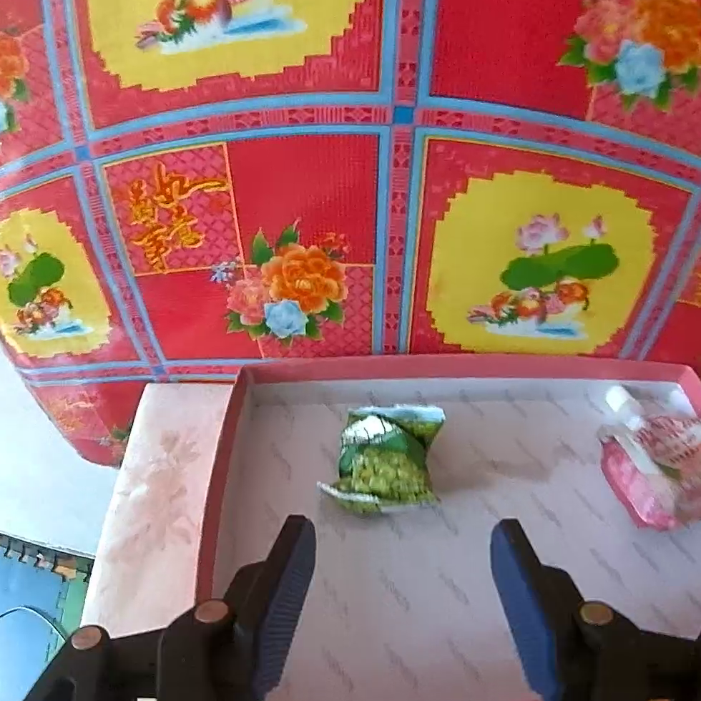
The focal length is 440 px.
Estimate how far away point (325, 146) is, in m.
0.152
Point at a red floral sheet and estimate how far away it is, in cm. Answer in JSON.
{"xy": [189, 154], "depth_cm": 14.8}
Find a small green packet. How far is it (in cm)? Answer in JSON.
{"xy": [383, 444], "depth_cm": 19.8}
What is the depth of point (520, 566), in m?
0.094
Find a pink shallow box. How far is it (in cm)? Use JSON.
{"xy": [403, 634], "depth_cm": 17.2}
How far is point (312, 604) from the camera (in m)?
0.178
